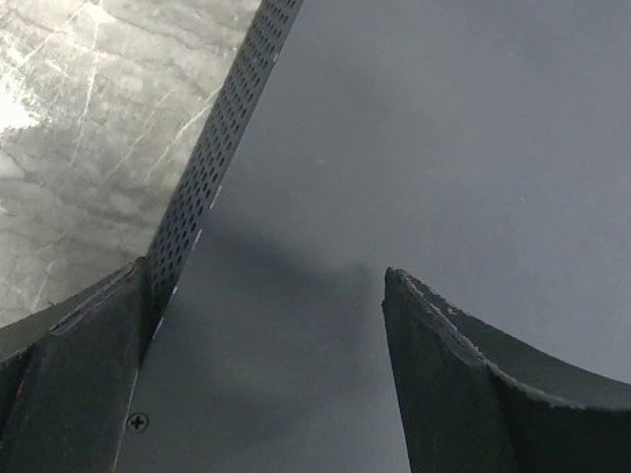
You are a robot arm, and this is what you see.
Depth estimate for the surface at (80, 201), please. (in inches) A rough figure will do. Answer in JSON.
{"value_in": 6}
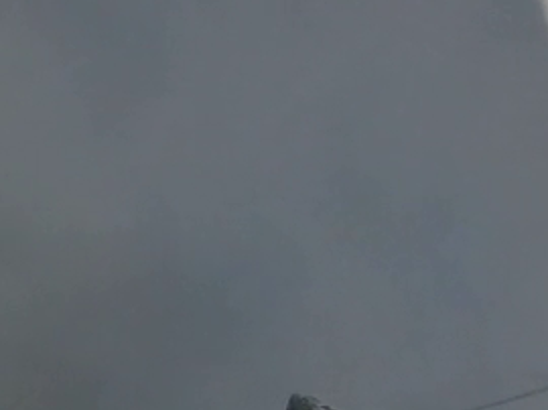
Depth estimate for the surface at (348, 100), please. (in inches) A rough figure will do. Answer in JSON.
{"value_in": 18}
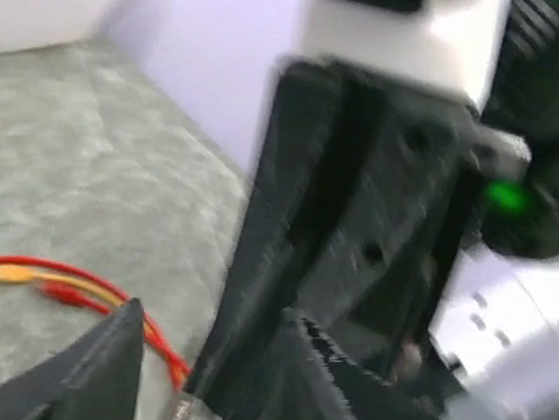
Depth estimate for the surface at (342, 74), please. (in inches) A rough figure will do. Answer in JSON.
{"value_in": 7}
